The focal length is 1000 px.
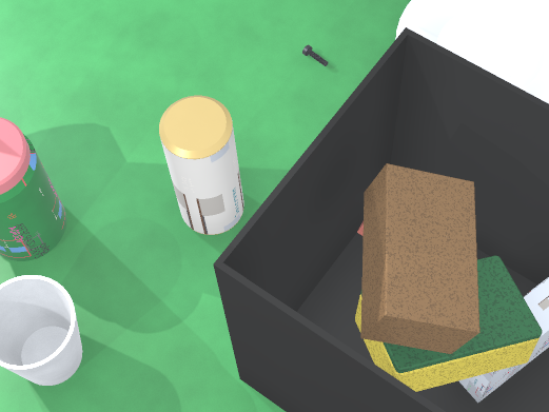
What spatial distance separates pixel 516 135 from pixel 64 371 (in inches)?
14.54

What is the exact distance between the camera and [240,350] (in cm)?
69.2

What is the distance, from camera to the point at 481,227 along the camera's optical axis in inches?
30.45

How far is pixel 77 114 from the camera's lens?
2.892 ft

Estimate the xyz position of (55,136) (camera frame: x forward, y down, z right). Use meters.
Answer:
(0.872, -0.061, -0.192)

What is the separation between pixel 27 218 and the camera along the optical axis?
0.76 meters

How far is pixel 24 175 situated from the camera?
72.8 centimetres

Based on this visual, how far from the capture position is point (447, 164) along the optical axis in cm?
73.2

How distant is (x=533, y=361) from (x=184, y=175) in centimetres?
29.7

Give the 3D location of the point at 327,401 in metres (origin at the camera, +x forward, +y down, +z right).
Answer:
(0.652, 0.127, 0.034)

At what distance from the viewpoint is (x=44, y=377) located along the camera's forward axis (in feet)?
2.42

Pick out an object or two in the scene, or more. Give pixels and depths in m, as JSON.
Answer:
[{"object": "cup", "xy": [31, 329], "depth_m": 0.781}, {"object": "box", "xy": [419, 260], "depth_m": 0.605}, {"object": "jar", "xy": [4, 188], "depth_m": 0.714}]

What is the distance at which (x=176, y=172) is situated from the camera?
2.414 ft
